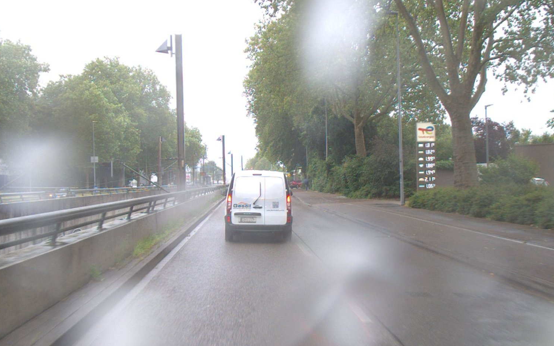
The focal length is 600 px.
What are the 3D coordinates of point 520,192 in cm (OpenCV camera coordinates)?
(930, 71, 2320)

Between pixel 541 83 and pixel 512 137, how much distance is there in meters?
31.2

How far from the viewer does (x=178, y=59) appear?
75.3 ft

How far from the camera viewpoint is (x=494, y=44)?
26421 mm

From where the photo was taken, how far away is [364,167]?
4718cm

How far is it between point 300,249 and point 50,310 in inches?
327

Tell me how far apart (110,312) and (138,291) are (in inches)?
56.8

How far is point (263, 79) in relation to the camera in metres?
46.2

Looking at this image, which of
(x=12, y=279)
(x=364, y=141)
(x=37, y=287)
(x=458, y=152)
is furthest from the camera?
(x=364, y=141)

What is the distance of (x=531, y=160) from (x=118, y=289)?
25232 mm

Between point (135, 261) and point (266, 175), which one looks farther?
point (266, 175)

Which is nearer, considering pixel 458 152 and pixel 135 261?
pixel 135 261

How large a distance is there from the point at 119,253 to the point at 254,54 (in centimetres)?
3749

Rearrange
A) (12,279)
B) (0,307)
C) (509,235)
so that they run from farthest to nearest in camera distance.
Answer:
1. (509,235)
2. (12,279)
3. (0,307)

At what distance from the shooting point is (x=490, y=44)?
30.2 metres

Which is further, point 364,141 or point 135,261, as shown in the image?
point 364,141

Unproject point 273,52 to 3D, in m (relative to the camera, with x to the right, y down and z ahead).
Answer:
(-0.31, -8.88, 46.46)

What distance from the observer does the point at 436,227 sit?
18541 millimetres

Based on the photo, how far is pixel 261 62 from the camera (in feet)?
147

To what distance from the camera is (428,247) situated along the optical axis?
1447cm

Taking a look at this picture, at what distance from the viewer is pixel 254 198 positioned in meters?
14.6

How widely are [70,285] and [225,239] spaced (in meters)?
7.46

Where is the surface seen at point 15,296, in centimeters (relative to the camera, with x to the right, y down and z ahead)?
(-237, 107, 536)
